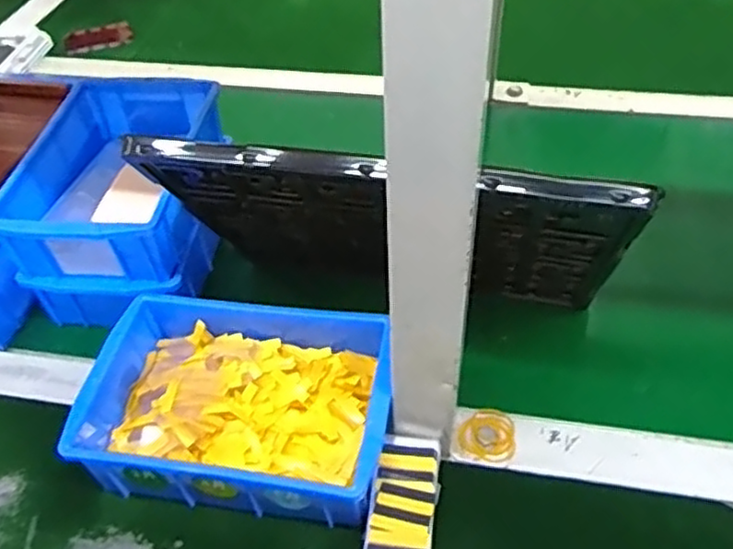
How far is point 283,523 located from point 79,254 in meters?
0.25

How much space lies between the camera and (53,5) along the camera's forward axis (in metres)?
1.02

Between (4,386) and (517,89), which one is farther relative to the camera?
(517,89)

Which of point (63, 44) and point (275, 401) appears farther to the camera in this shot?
point (63, 44)

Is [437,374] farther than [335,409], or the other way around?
[335,409]

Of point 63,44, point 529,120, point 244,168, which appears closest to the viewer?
point 244,168

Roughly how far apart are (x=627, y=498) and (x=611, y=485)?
0.040ft

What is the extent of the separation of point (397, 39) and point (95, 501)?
0.37m

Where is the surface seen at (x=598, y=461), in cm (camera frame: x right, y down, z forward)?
(15.6, 12.6, 46.1)

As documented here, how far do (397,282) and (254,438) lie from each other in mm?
170

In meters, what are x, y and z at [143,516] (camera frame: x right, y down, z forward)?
(-0.148, 0.161, 0.456)

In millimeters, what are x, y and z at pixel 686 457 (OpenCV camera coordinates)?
(214, 122, 459)

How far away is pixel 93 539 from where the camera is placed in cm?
44.7

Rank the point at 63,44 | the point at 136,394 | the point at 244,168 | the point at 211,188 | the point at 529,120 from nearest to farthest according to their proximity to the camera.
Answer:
1. the point at 244,168
2. the point at 211,188
3. the point at 136,394
4. the point at 529,120
5. the point at 63,44

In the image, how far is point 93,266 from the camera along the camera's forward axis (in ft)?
1.71

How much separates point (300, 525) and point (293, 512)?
0.60 inches

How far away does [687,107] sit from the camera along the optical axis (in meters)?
0.73

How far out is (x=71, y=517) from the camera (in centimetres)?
45.8

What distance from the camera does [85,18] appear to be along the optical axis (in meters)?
0.98

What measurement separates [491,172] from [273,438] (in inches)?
8.96

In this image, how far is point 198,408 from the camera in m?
0.46

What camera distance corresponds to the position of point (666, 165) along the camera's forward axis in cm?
66.7

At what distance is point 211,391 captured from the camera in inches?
18.64
